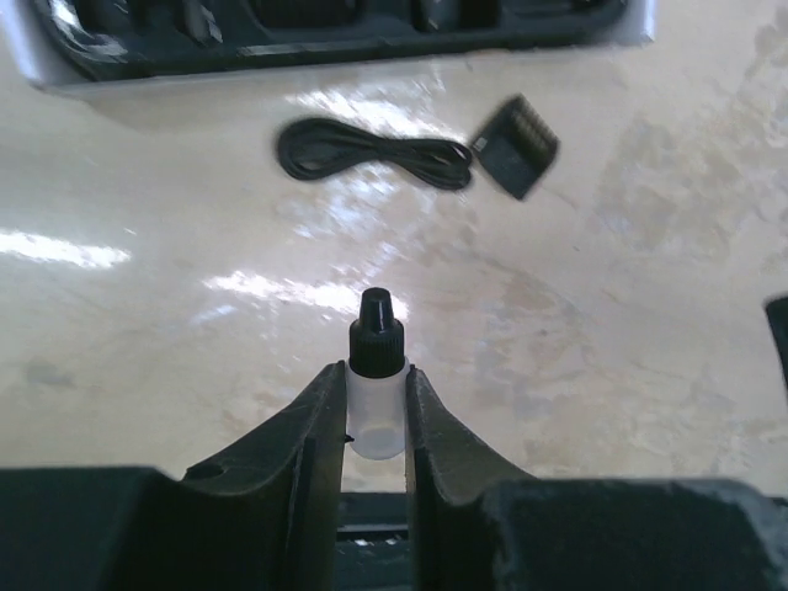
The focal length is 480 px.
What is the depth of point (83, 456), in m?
0.276
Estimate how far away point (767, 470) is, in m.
0.493
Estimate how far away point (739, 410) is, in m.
0.448
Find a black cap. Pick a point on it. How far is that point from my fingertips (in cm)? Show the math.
Where the fingertips would meet: pixel (375, 378), depth ≈ 14.8 cm
Black cap: pixel (376, 333), depth ≈ 13.3 cm
Ahead = object depth − fingertip depth = 13.3 − 14.8 = -1.5 cm
Right of the fingertips ≈ 0.1 cm
Down from the fingertips ≈ -1.5 cm
Straight-line distance = √(ahead² + right² + down²) = √((-1.5)² + 0.1² + (-1.5)²) = 2.1 cm
